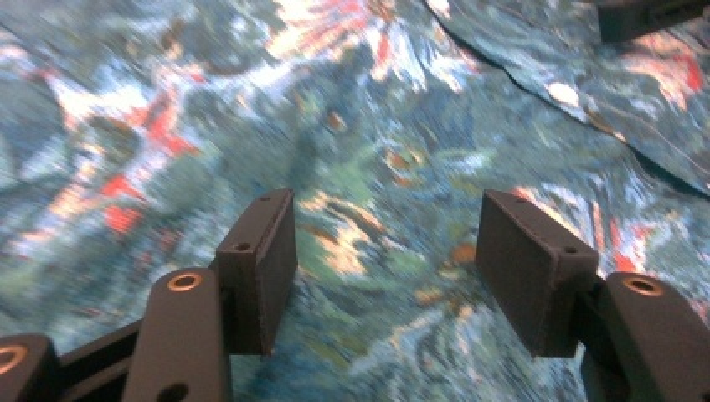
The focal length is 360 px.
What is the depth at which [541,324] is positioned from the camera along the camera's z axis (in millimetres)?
70

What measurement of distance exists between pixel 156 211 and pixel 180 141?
0.029m

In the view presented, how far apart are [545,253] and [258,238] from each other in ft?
0.182

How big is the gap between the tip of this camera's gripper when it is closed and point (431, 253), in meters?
0.019

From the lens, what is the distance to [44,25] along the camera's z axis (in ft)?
0.507

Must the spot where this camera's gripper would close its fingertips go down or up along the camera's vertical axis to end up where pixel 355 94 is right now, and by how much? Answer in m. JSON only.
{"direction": "up", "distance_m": 0.051}

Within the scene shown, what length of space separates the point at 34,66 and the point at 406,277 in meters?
0.163

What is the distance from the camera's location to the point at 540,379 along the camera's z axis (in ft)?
0.328

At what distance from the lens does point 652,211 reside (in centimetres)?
13.2

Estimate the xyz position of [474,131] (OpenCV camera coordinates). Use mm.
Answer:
(50, -28, 150)

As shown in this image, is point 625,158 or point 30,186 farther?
point 625,158

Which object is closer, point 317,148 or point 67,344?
point 67,344

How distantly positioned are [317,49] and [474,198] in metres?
0.096

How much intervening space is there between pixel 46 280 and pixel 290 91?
0.336 feet

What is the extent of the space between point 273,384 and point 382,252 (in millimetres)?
49

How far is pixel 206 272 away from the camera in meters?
0.067

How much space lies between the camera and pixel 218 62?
15.4 centimetres

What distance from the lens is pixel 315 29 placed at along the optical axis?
0.561ft

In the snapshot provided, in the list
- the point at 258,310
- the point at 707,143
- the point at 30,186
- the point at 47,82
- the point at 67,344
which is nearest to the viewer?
the point at 258,310

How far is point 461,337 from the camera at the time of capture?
0.104m

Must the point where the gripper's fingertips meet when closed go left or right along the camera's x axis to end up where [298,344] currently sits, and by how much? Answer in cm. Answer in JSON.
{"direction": "left", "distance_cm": 2.5}

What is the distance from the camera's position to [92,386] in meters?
0.056

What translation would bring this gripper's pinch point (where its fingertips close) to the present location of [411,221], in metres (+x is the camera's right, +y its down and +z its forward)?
(0.009, 0.001, 0.011)

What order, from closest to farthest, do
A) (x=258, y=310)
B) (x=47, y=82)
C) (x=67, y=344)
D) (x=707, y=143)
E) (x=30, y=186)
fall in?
(x=258, y=310), (x=67, y=344), (x=30, y=186), (x=47, y=82), (x=707, y=143)

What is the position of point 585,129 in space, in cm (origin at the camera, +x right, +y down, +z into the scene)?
(10.2, -3.1, 15.9)

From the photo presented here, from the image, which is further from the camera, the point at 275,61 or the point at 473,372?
the point at 275,61

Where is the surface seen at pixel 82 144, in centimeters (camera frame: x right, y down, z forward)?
(-9.3, -1.9, 12.4)
